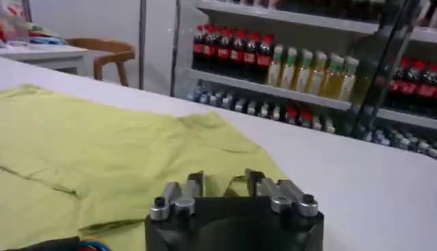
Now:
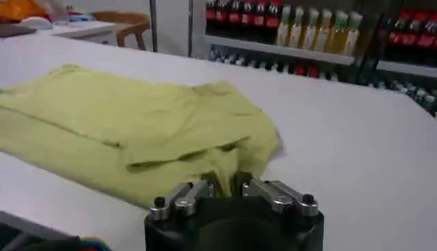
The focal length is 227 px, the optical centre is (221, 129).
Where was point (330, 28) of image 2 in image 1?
[324, 71]
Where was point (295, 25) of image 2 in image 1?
[287, 65]
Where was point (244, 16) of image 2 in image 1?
[233, 52]
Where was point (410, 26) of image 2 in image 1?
[408, 74]
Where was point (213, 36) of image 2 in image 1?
[199, 71]
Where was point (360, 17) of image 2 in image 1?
[356, 61]
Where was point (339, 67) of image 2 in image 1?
[334, 111]
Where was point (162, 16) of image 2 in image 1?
[151, 48]
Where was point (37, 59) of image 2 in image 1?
out of view
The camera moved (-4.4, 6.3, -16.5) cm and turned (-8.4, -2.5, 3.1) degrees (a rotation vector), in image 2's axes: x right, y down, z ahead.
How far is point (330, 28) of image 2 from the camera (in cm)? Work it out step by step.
In image 1: (324, 71)
Lens distortion: small
Without the rotation = (324, 71) rotated by (8.4, 2.5, -3.1) degrees = (338, 26)
Parallax in x = 338 − 330 = 8 px, too small to triangulate
Depth by eye ≈ 120.6 cm
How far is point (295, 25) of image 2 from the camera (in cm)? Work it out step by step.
In image 1: (287, 65)
Lens distortion: small
Without the rotation = (287, 65) rotated by (8.4, 2.5, -3.1) degrees = (297, 22)
Parallax in y = 22 − 25 = -3 px, too small to triangulate
Depth by eye ≈ 123.2 cm
